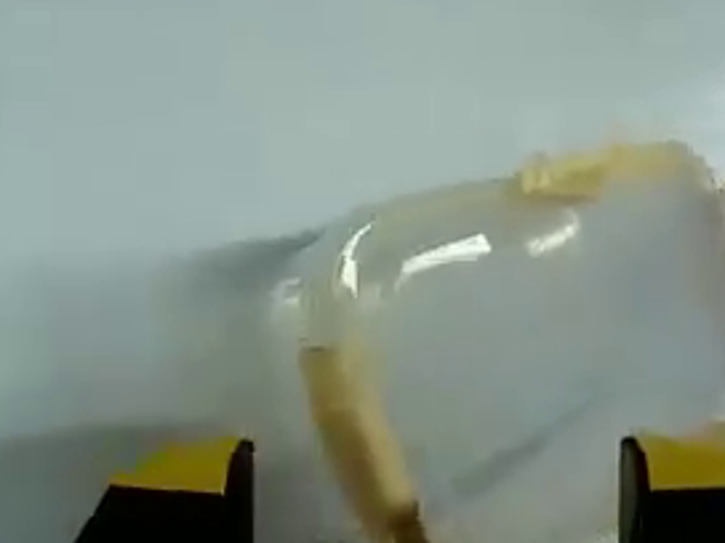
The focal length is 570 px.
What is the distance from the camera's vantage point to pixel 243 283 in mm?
181

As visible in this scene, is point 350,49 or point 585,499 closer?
point 350,49

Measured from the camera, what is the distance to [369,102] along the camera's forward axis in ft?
0.696

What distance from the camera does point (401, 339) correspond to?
0.204 m

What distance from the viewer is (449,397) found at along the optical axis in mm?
211

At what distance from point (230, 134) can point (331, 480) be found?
0.121 meters

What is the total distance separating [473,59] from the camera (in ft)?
0.789

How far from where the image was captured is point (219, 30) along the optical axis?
18.5 centimetres

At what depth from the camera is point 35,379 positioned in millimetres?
146

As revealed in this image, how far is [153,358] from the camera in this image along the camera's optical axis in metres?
0.164

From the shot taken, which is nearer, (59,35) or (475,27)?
(59,35)

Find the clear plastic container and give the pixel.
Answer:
[518,350]

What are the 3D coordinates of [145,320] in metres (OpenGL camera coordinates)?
(-0.067, -0.017, -0.165)

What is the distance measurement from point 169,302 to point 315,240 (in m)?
0.055

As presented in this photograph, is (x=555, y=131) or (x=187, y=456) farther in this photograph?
(x=555, y=131)

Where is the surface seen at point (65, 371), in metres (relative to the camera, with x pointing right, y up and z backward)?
(-0.089, -0.032, -0.151)

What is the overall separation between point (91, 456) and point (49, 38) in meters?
0.130

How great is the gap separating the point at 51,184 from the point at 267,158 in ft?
0.245
